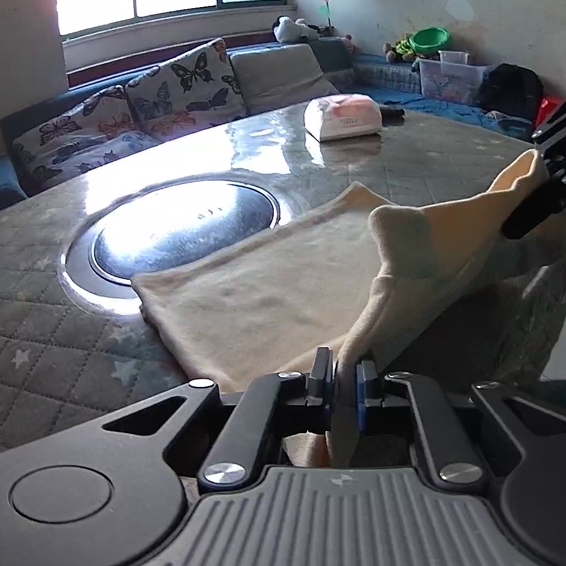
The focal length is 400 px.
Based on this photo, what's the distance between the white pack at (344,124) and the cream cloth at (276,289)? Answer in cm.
Approximately 41.4 centimeters
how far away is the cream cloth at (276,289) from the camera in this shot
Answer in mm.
Approximately 342 millimeters
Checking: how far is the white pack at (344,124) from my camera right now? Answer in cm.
Approximately 66.2 centimeters
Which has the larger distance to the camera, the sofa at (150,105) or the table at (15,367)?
The sofa
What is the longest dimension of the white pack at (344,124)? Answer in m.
Approximately 0.140 meters
